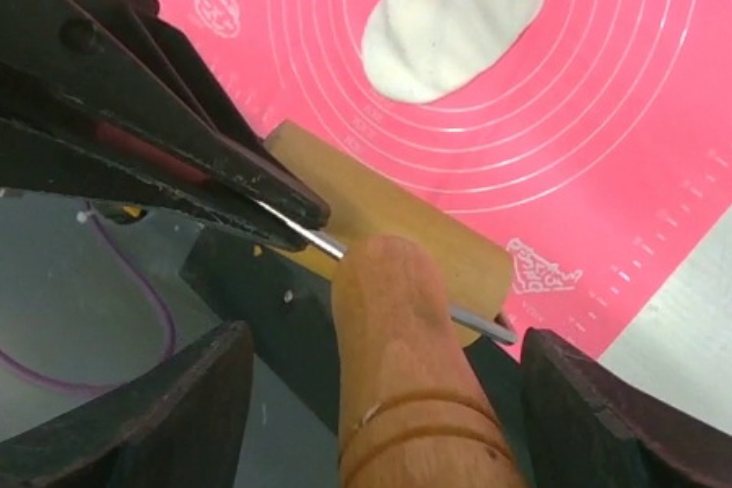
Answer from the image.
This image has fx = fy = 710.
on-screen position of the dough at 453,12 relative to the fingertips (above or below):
above
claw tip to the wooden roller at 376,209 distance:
8 centimeters
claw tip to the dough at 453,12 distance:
30 centimeters
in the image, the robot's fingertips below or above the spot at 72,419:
above
